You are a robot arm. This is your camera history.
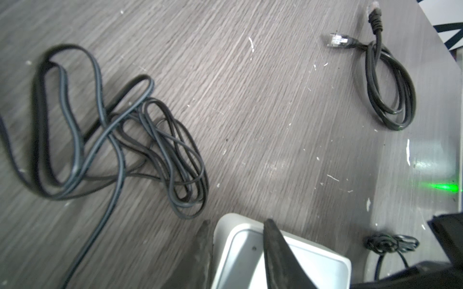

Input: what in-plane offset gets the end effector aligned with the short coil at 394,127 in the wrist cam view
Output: The offset is 195 mm to the right and 11 mm up.
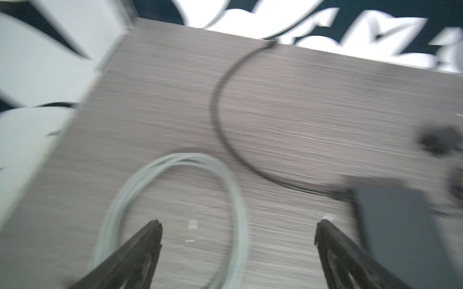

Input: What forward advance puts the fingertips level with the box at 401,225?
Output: About 76 mm.
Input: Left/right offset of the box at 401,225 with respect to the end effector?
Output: Approximately 216 mm to the right.
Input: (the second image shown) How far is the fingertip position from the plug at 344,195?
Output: Something like 204 mm.
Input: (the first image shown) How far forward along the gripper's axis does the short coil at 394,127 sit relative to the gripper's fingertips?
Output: Approximately 118 mm.
